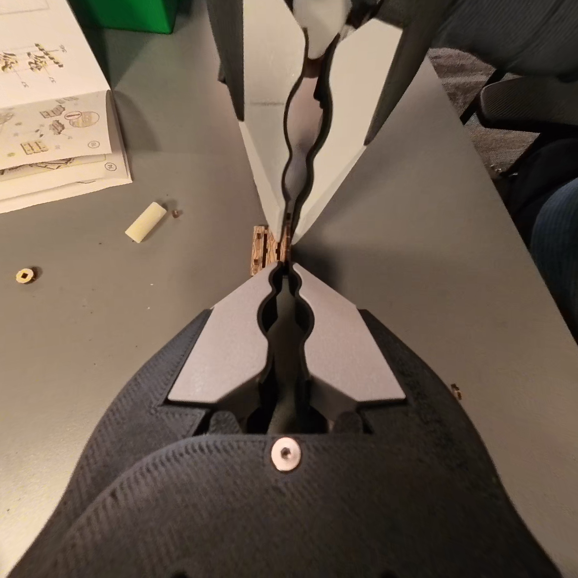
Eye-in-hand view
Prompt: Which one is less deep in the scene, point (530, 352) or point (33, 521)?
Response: Point (33, 521).

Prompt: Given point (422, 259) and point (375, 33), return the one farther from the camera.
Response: Point (422, 259).

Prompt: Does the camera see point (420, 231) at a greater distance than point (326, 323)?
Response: Yep.

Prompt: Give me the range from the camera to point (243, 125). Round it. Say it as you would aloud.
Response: Eleven centimetres.

